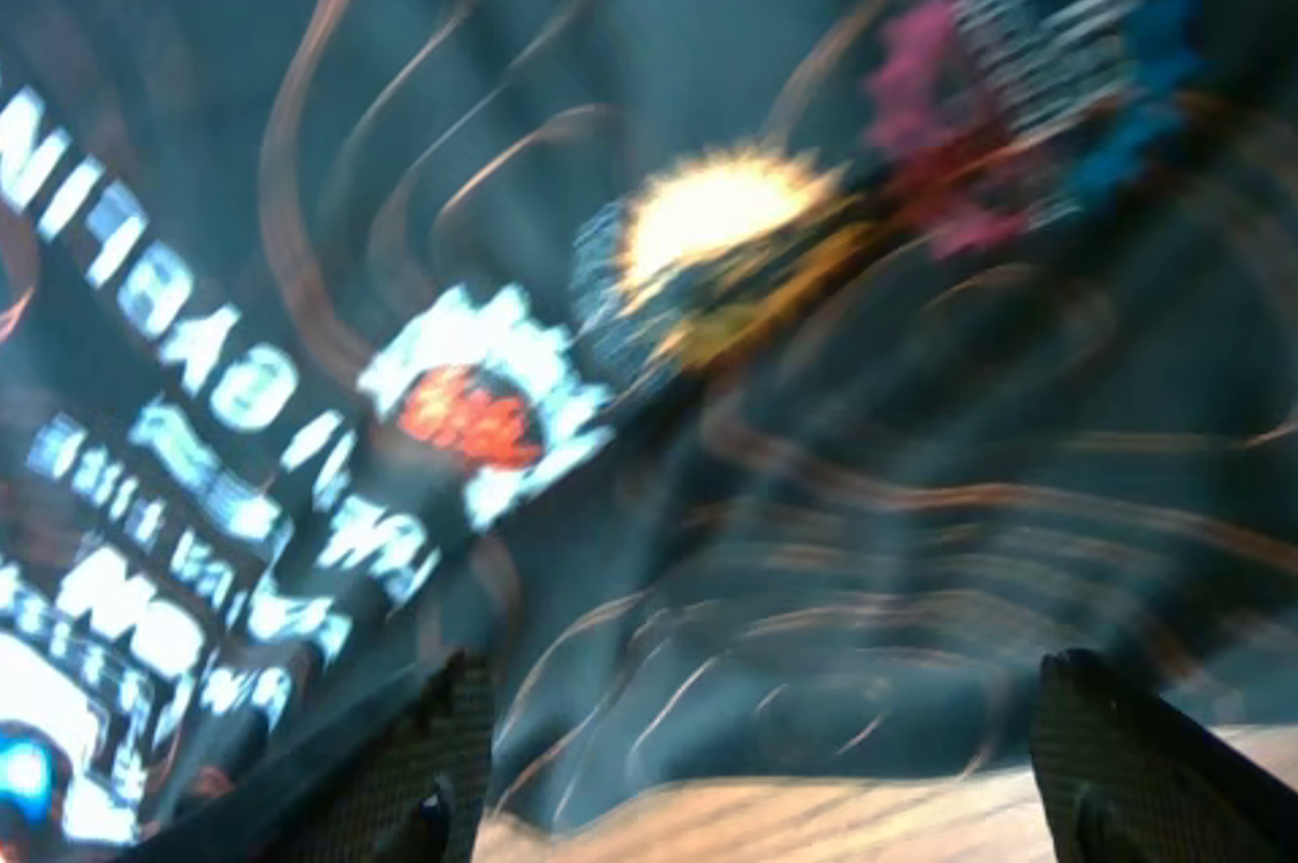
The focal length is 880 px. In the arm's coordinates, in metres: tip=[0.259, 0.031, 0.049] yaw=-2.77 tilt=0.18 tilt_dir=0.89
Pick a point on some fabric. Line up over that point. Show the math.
Fabric: at (764, 305)
Going straight down, the gripper lands at: (816, 414)
Gap right in the picture ≈ -0.009 m
Gap up in the picture ≈ 0.019 m
Picture right, in the arm's axes = (cos(yaw), sin(yaw)) = (cos(-2.77), sin(-2.77)) = (-0.932, -0.363)
Picture up, in the arm's axes = (-sin(yaw), cos(yaw)) = (0.363, -0.932)
Move = gap right * picture right + gap up * picture up = -0.009 * (-0.932, -0.363) + 0.019 * (0.363, -0.932) = (0.015, -0.014) m
Goal = tip + move = (0.259, 0.031) + (0.015, -0.014) = (0.274, 0.017) m
Distance to move = sqrt(0.015^2 + (-0.014)^2) = 0.021 m
Lined up already (within 0.02 m)? 0.021 >= 0.02, so no
